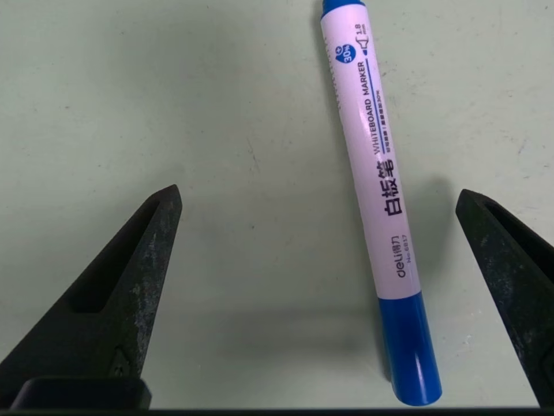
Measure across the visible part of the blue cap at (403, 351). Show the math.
True size: about 1.6 cm
Edge pixels: (387, 354), (432, 346)
Apparent size = sqrt((432 - 387)^2 + (354 - 346)^2) = 46 px
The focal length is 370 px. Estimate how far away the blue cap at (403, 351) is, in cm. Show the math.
Distance from the camera = focal length * true size / apparent size = 370 * 1.6 / 46 = 12.9 cm
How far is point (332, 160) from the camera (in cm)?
14.2
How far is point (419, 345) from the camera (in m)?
0.128
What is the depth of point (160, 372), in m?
0.153
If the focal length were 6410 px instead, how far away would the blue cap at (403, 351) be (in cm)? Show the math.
Distance from the camera = focal length * true size / apparent size = 6410 * 1.6 / 46 = 223.0 cm
